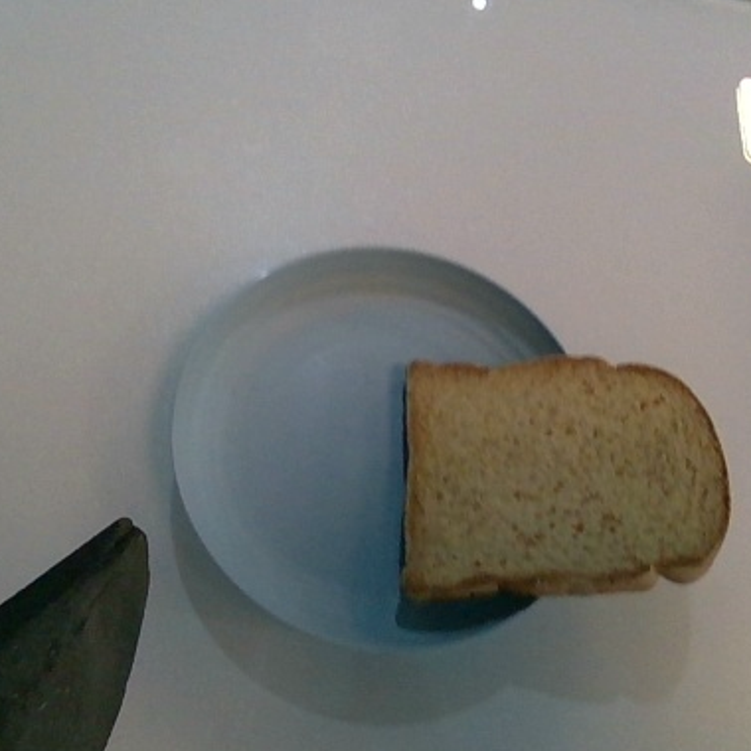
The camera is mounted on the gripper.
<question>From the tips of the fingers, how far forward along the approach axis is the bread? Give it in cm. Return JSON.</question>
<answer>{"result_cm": 20.6}</answer>
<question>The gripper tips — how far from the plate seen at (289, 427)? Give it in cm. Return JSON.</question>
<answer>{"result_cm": 28.3}</answer>
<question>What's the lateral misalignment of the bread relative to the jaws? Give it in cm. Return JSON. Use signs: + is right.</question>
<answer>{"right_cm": 6.7}</answer>
